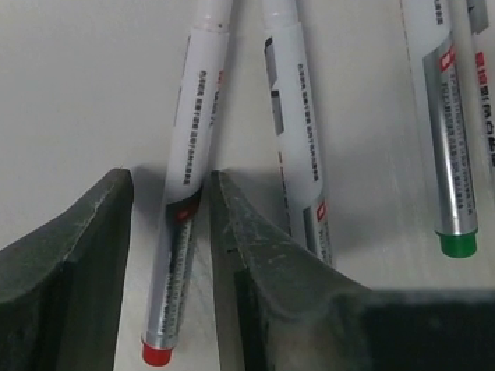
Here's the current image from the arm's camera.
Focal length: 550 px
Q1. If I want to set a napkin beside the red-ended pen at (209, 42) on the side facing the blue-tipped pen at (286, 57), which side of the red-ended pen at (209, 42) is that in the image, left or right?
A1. Right

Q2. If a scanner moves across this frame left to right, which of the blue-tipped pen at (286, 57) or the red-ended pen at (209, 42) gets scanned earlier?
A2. The red-ended pen

